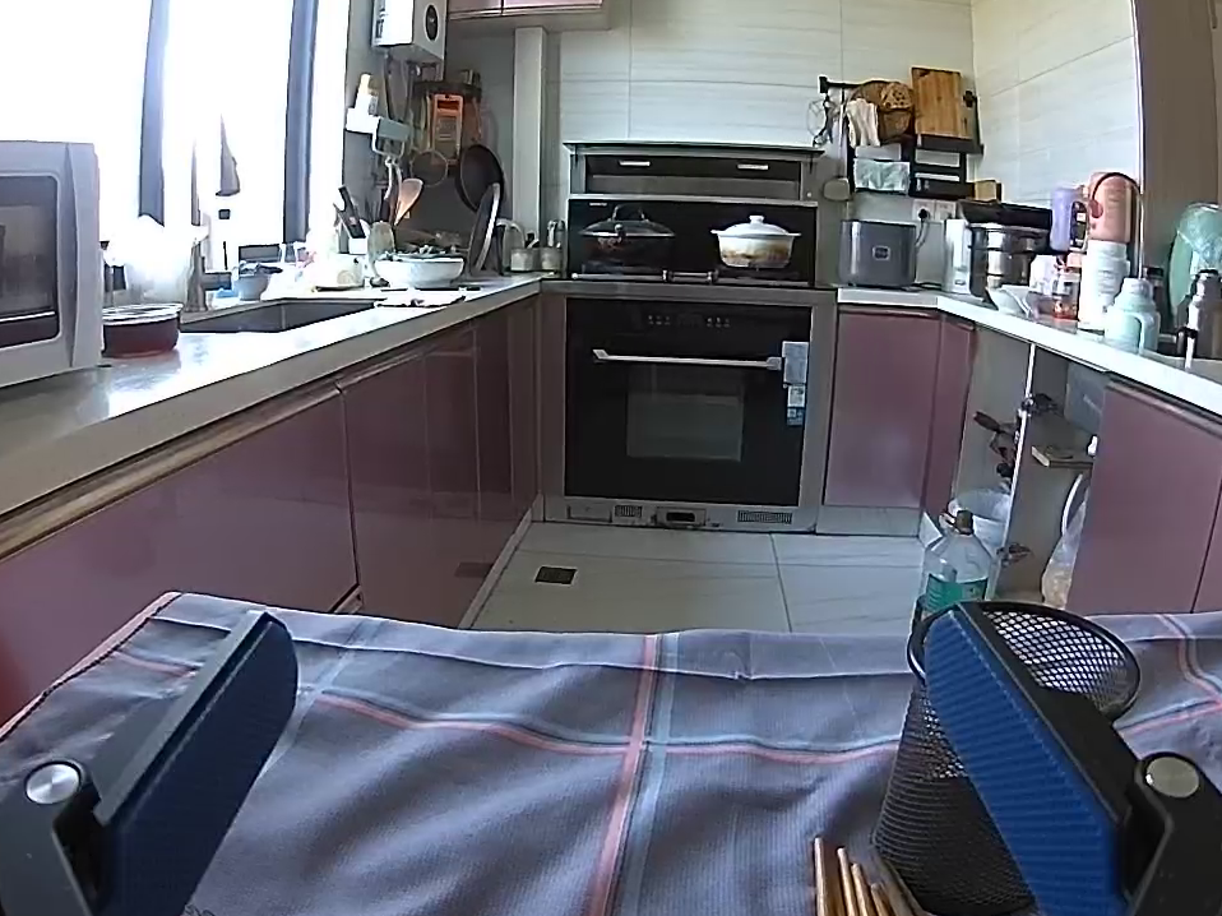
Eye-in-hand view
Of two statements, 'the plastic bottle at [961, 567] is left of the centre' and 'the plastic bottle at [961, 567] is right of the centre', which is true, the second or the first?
the second

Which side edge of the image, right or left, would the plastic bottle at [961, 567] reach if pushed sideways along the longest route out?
left

